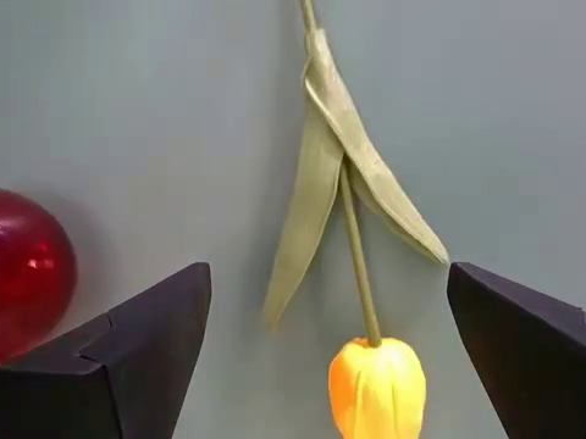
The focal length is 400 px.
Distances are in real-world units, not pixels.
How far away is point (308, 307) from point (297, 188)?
0.05 m

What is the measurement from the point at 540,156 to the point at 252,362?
0.481 feet

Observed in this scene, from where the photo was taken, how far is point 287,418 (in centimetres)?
16.7

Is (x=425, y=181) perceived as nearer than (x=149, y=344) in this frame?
No

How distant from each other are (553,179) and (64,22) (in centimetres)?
22.0

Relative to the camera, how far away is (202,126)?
0.17 meters

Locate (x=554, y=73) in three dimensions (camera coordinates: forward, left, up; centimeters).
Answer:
(15.6, -10.7, 5.9)

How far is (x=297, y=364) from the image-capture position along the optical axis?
0.546 ft

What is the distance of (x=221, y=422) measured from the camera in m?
0.17

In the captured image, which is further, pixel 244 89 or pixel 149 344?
pixel 244 89

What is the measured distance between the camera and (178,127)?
171mm

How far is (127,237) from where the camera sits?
173 millimetres

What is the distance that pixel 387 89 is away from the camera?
0.534 feet

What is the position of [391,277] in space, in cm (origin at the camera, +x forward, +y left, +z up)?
(16.3, -4.1, -2.4)

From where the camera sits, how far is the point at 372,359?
146 millimetres

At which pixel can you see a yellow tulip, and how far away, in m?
[375, 389], 0.142 m

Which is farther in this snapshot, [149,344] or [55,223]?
[55,223]

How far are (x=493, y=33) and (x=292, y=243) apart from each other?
0.391 ft
